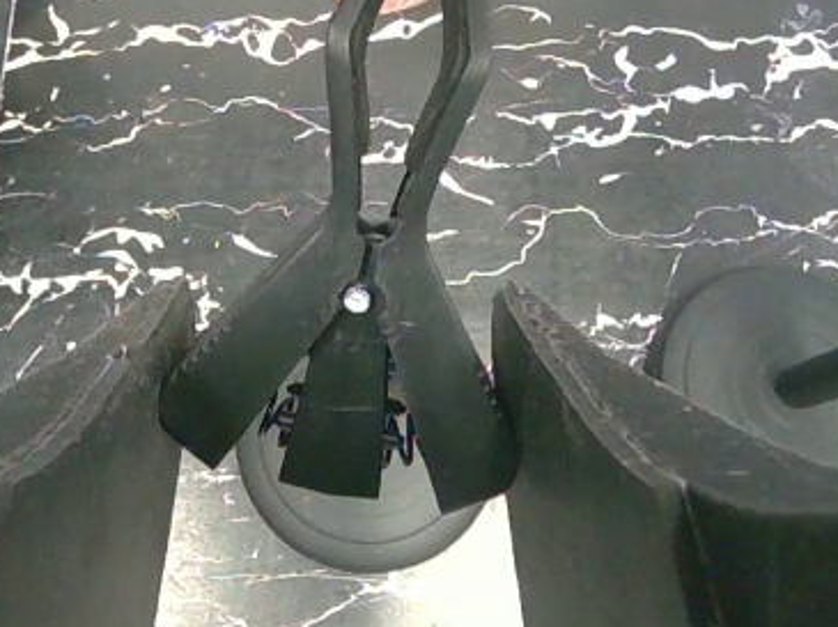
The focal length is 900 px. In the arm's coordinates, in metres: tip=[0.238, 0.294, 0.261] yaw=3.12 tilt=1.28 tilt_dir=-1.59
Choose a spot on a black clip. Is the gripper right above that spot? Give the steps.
Black clip: at (354, 299)
Where the gripper would land: (343, 303)
Offset right in the picture ≈ 0.002 m
Offset up in the picture ≈ -0.007 m
Picture right, in the arm's axes = (cos(yaw), sin(yaw)) = (cos(3.12), sin(3.12)) = (-1.000, 0.022)
Picture up, in the arm's axes = (-sin(yaw), cos(yaw)) = (-0.022, -1.000)
Move = offset right × picture right + offset up × picture up = 0.002 × (-1.000, 0.022) + (-0.007) × (-0.022, -1.000) = (-0.002, 0.007) m
Goal = tip + move = (0.238, 0.294) + (-0.002, 0.007) = (0.236, 0.301) m
Length of the move = √((-0.002)² + 0.007²) = 0.007 m
Lined up (within 0.02 m)? 0.007 < 0.02, so yes
